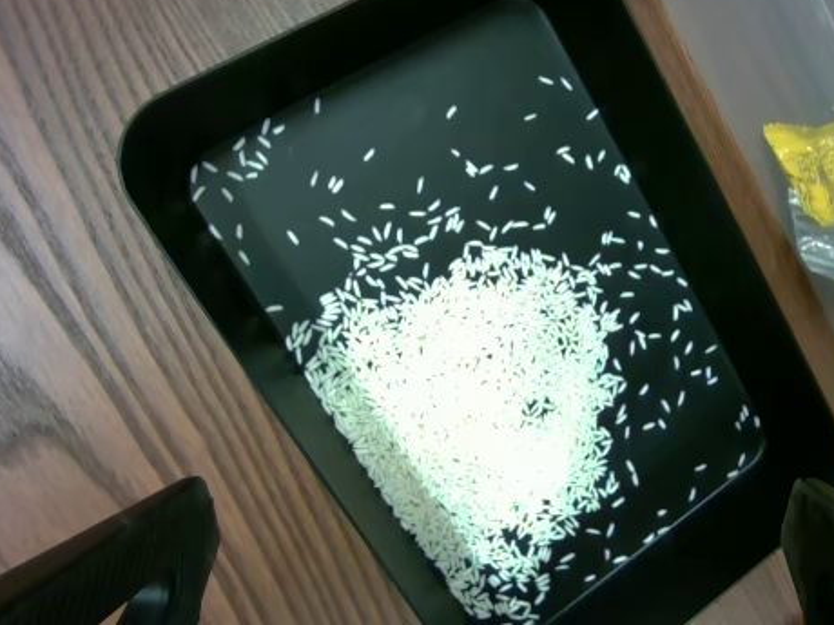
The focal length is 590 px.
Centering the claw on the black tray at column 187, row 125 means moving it 10.9 cm to the left and 3.8 cm up.
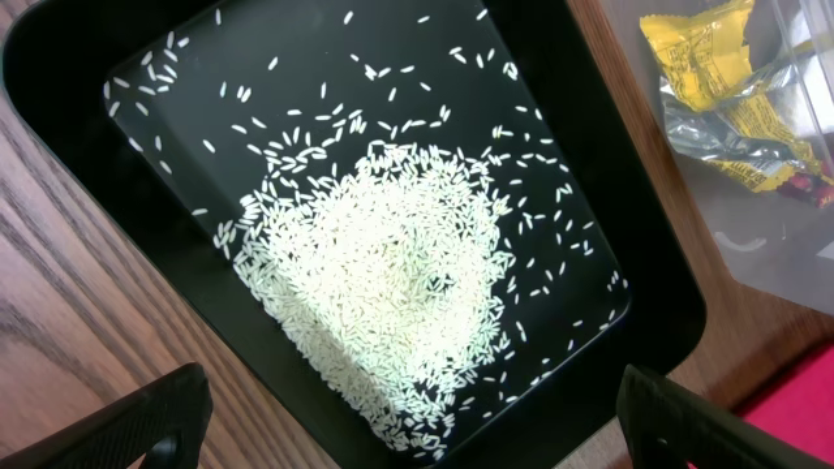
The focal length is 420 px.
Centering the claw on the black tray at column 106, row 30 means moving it 11.2 cm to the left and 7.2 cm up.
